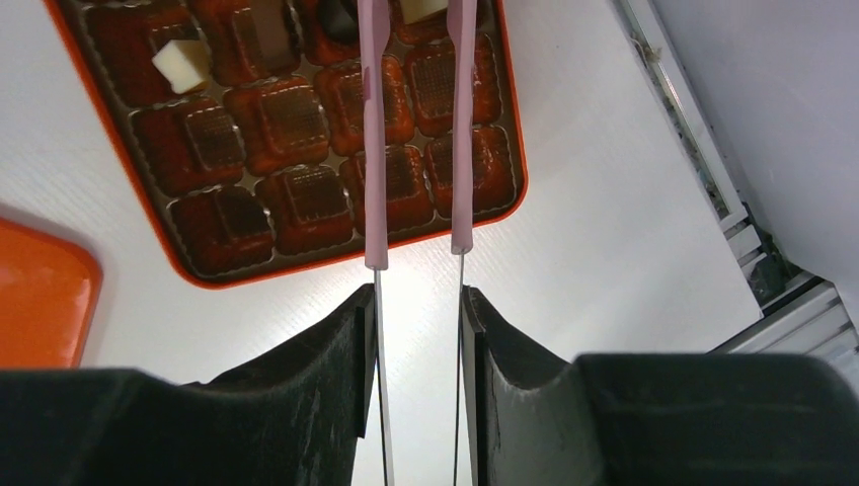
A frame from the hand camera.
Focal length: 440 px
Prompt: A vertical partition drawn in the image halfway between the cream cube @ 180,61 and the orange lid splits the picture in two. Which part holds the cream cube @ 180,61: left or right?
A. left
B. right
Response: B. right

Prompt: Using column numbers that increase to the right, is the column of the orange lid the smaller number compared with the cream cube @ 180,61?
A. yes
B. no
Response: A. yes

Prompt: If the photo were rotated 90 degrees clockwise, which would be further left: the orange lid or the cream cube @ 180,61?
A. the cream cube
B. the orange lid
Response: B. the orange lid

